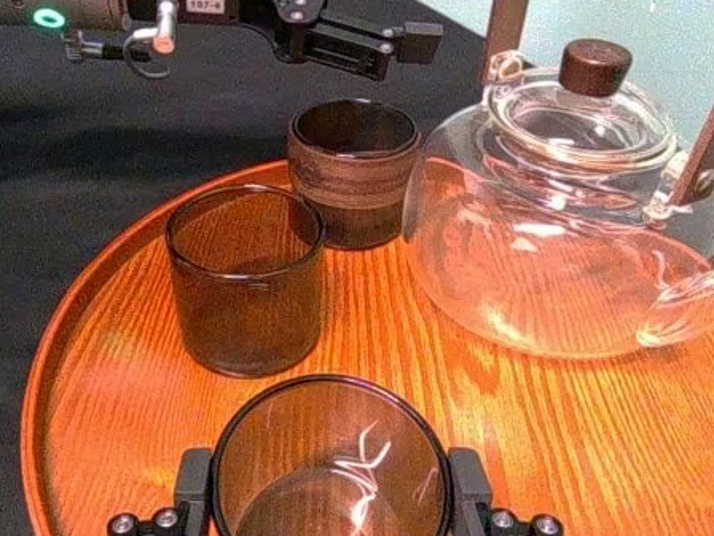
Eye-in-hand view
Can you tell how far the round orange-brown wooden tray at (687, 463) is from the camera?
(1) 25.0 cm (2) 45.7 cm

1

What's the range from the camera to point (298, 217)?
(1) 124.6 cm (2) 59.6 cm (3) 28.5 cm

3

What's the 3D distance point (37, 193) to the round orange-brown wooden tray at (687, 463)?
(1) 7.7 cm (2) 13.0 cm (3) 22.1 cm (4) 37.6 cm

4

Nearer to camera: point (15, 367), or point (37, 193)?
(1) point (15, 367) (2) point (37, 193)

1

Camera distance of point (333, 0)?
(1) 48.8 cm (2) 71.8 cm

2

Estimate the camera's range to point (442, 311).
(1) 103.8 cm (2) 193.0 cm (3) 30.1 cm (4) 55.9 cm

3

